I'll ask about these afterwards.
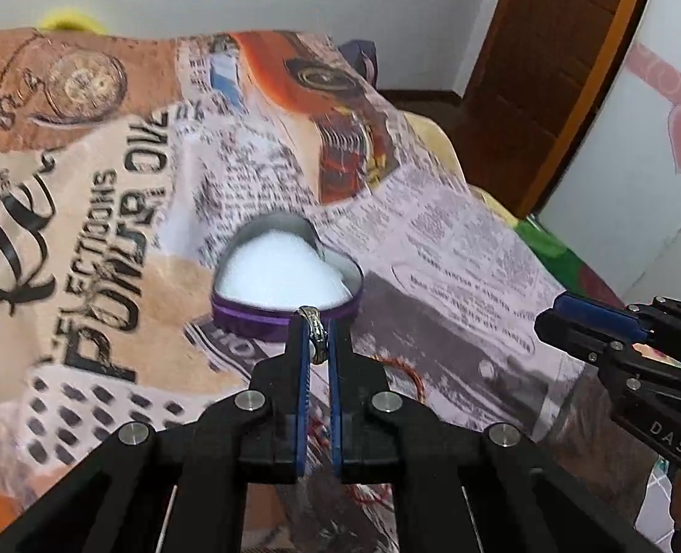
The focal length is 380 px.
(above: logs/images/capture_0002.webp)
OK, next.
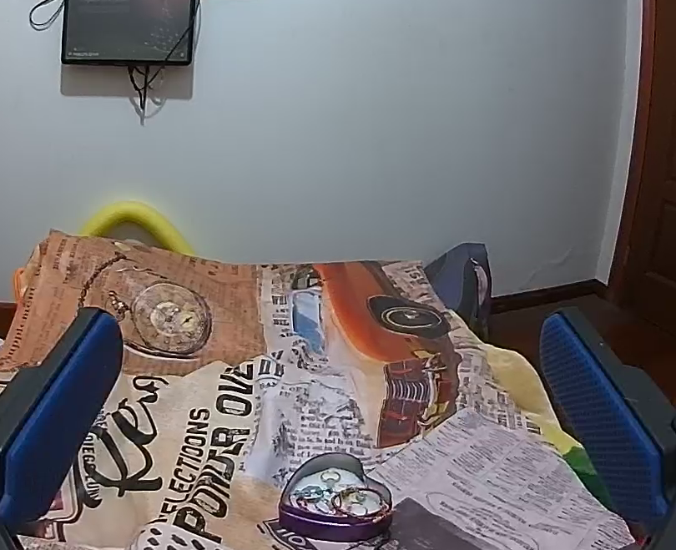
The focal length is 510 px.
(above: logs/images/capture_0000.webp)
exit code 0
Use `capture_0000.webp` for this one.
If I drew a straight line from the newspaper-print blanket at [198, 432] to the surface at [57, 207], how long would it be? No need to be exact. 121 centimeters.
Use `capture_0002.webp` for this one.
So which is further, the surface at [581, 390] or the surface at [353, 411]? The surface at [581, 390].
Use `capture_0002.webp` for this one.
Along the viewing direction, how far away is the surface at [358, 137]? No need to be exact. 43 centimeters.
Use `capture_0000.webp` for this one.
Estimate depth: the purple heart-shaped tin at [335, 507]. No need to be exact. 44 centimeters.
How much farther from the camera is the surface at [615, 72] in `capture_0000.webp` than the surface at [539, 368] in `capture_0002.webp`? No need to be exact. 169 centimeters.
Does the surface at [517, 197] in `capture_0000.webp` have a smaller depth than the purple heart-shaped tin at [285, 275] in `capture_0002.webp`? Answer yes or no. No.
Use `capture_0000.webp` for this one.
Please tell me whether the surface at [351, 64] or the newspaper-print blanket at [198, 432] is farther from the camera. The surface at [351, 64].
